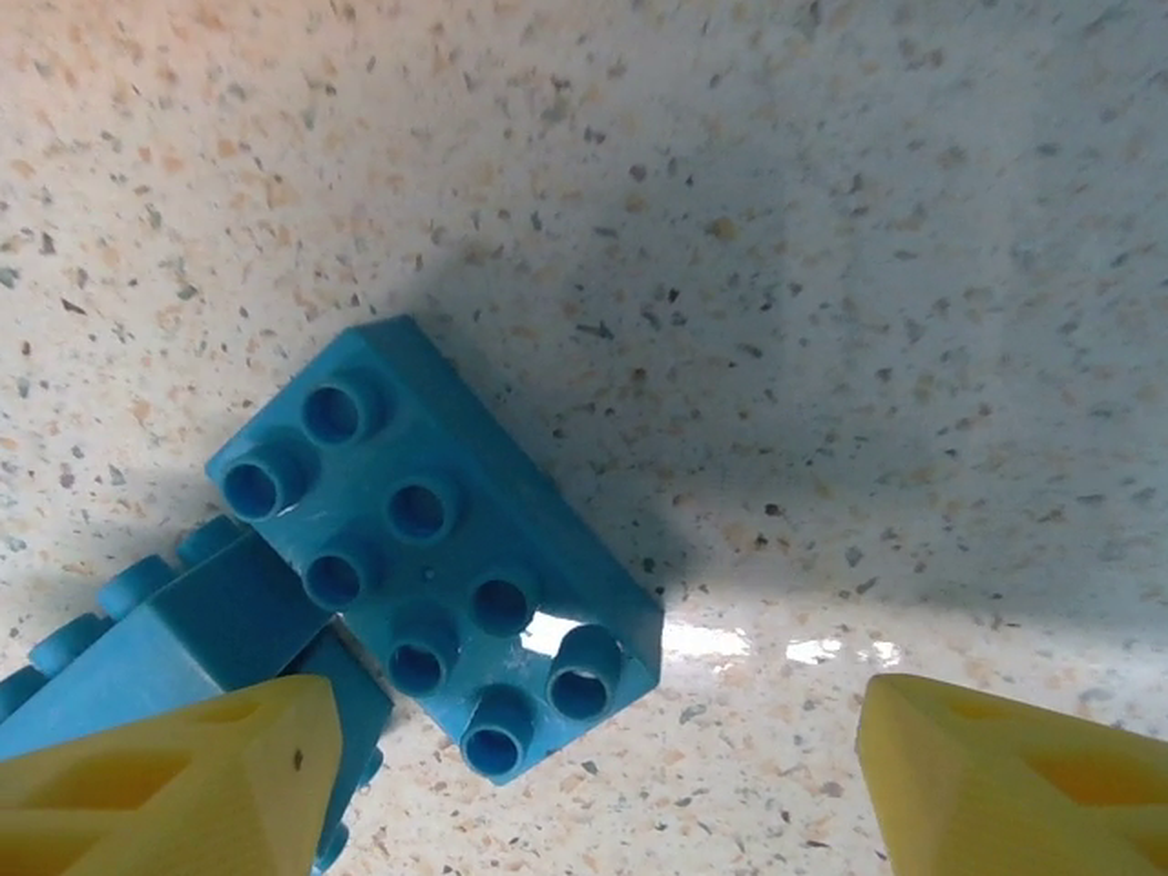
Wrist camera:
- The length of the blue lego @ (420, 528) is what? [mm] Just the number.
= 61
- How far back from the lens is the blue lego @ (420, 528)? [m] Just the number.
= 0.094
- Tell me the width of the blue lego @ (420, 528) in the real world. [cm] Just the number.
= 3.5
